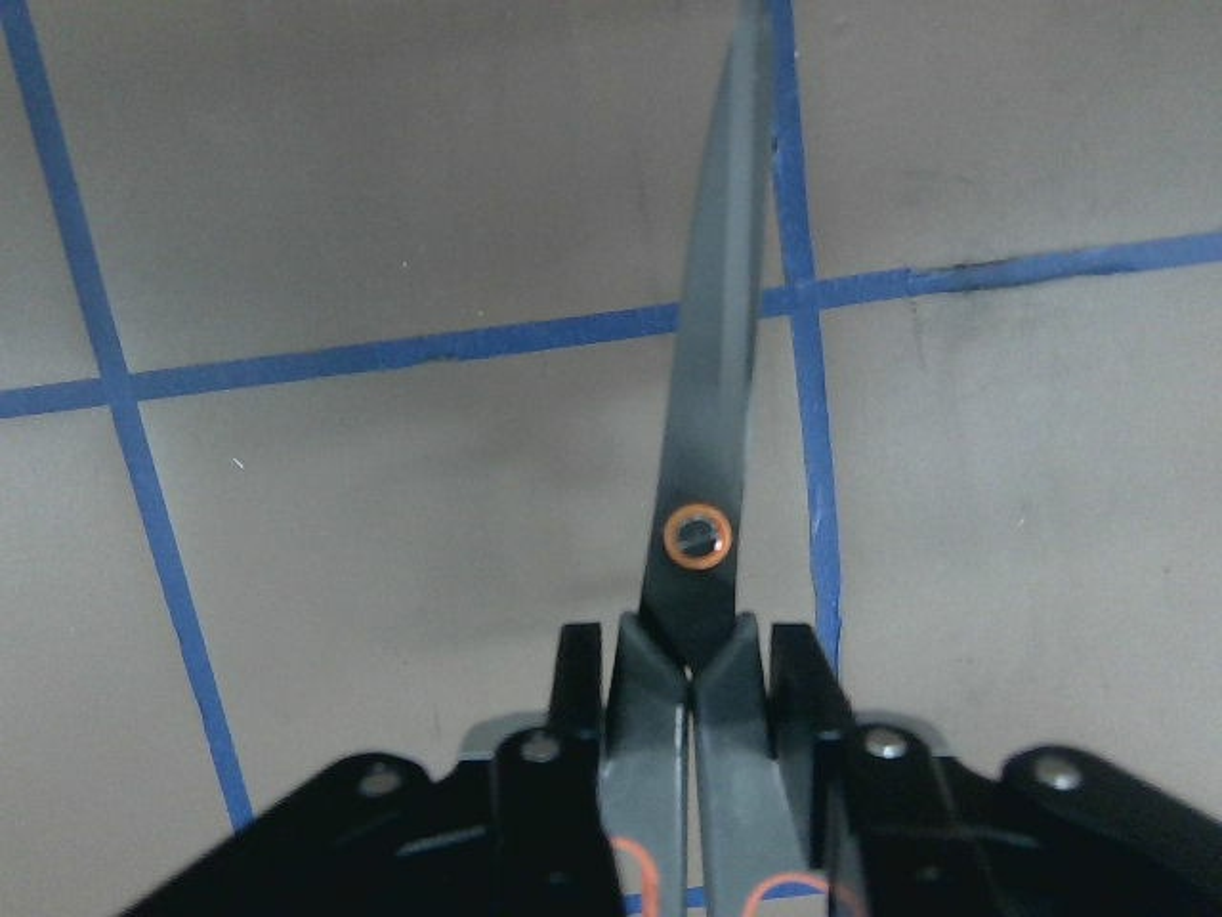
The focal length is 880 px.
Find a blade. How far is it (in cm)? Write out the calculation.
Location: (684, 600)
Edges: (683, 661), (731, 40)
Apparent size = √((731 - 683)² + (661 - 40)²) = 623 px
Physical size ≈ 9.9 cm
Depth = focal length × physical size / apparent size = 880 × 9.9 / 623 = 14.0 cm
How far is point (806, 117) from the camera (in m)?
0.289
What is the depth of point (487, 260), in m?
0.297
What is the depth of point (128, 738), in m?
0.340
